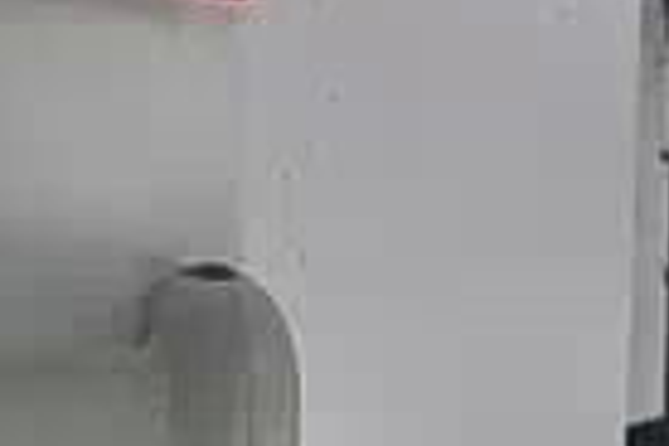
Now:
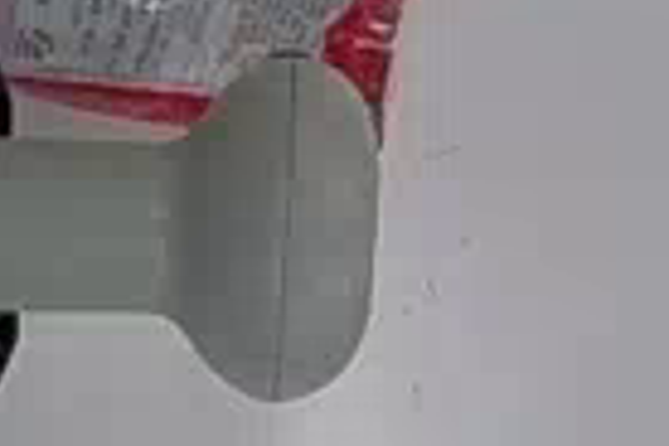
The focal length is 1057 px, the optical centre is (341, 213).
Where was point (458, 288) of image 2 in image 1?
[333, 148]
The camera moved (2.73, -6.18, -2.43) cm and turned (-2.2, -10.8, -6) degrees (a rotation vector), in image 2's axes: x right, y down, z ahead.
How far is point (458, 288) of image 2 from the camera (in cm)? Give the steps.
In image 1: (333, 148)
Lens distortion: small
With the camera's turn undone = (333, 148) rotated by (2.2, 10.8, 6) degrees = (544, 116)
Disparity in y = 116 - 288 = -172 px
Pixels from centre = 116 - 213 = -97 px
Depth = (focal length * move down - pixels from centre * move ahead) / disparity = (1057 * (-6.18) - (-97) * (-2.43)) / (-172) = (-6532.26 - 235.71) / (-172) = -6767.97 / (-172) = 39.3 cm
